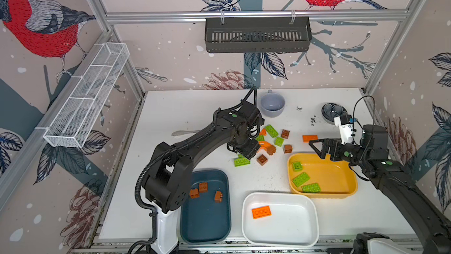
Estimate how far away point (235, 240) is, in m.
0.81
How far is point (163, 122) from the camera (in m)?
1.13
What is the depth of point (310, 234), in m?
0.80
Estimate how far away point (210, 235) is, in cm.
78.6
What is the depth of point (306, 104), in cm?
119.5
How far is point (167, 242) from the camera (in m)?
0.62
